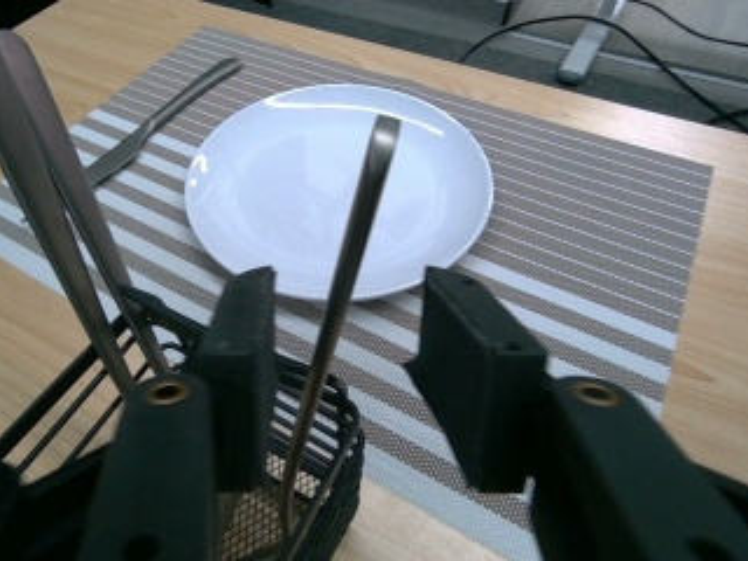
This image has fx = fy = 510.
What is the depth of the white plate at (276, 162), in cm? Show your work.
Physical span ≈ 19.9 cm
Edges: (185, 191), (492, 191)
Apparent span = 492 − 185 = 307 px
Depth = focal length × physical span ÷ apparent span = 510 × 19.9 ÷ 307 = 33.1 cm
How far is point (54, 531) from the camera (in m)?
0.063
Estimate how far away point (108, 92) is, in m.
0.444
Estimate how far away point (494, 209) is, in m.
0.334
